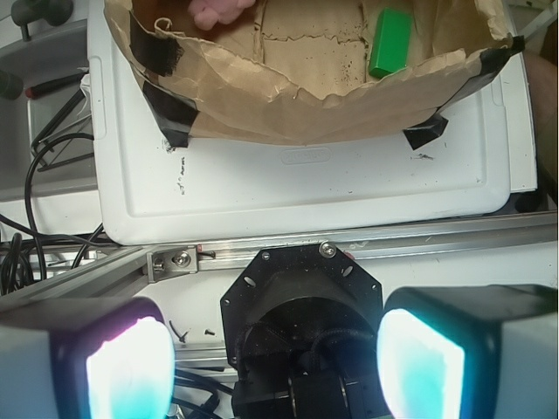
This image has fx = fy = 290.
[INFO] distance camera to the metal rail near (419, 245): 277 millimeters
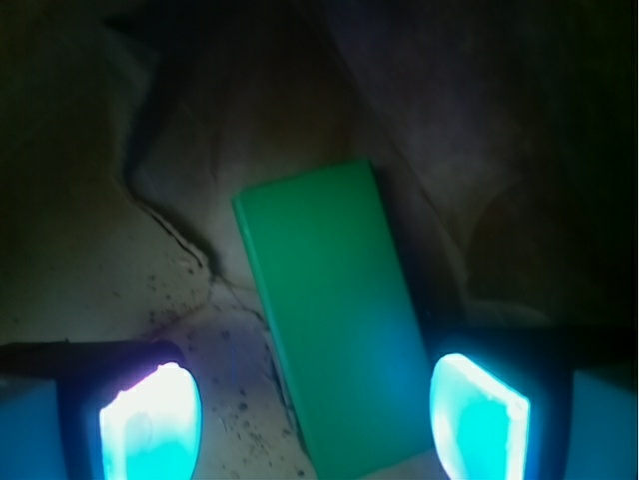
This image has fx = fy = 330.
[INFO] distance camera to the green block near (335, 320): 67 millimeters
